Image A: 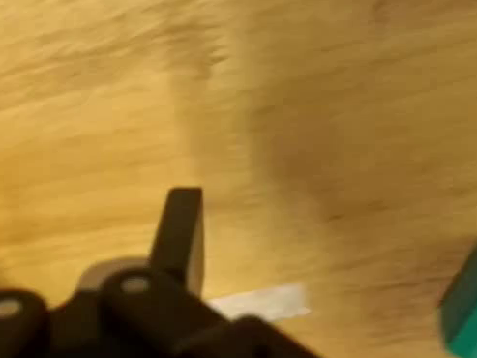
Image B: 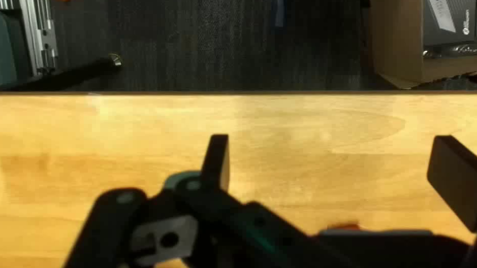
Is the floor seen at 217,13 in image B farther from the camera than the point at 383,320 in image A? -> Yes.
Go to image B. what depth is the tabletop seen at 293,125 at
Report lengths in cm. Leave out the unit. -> 42.5
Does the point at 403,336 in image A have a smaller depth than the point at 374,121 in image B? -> Yes.
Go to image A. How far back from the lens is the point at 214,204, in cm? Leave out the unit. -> 23.1
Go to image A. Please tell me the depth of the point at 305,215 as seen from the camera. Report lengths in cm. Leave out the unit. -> 22.6
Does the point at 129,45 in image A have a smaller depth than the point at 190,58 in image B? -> Yes.
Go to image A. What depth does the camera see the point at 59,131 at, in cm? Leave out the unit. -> 23.1
